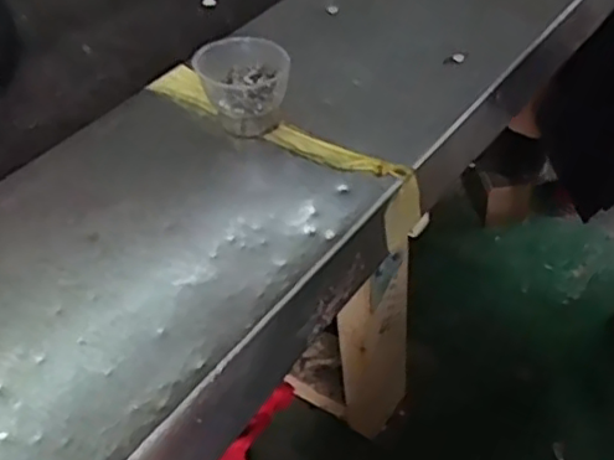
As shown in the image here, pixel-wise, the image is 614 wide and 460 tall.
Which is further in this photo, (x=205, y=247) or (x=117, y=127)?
(x=117, y=127)

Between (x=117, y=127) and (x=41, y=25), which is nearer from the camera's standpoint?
(x=117, y=127)

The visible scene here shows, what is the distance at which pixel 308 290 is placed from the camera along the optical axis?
463mm

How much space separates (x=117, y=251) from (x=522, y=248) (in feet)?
3.36

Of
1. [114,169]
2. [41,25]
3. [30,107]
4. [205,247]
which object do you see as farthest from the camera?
[41,25]

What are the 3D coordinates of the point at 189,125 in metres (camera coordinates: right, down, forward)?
(-0.081, -0.075, 0.569)

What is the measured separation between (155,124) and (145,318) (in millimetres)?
178

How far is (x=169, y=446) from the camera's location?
39.8 centimetres

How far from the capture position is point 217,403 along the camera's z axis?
41.5 centimetres

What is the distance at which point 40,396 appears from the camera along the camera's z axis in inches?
16.70

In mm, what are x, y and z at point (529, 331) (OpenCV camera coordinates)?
(390, 179, 1222)

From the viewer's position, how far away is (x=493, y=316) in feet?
4.05

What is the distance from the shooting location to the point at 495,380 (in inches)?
45.70

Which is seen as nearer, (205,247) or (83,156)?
(205,247)

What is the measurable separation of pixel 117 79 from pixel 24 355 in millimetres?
315

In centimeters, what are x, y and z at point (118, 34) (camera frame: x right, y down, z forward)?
(-16.8, -18.2, 75.0)

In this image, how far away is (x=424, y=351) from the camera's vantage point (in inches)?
47.06

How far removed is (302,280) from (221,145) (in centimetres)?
14.7

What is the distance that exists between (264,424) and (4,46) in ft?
2.15

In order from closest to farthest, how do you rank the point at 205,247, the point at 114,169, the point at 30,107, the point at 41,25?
the point at 205,247 < the point at 114,169 < the point at 30,107 < the point at 41,25

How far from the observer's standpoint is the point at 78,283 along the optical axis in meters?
0.47

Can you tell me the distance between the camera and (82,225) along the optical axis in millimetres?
503

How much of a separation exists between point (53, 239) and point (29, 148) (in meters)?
0.18
